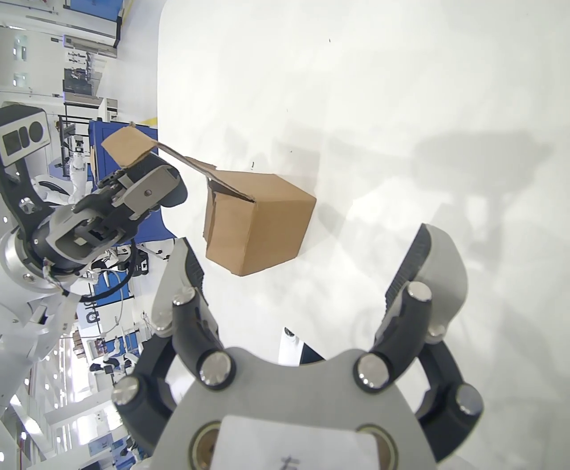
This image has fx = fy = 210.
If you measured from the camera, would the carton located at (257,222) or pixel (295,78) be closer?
The carton located at (257,222).
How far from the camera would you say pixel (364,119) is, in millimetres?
183 millimeters.
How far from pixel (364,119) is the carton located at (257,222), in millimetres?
127 millimeters.
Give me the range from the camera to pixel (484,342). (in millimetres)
140 millimeters.
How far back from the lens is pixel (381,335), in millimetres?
72 millimeters.
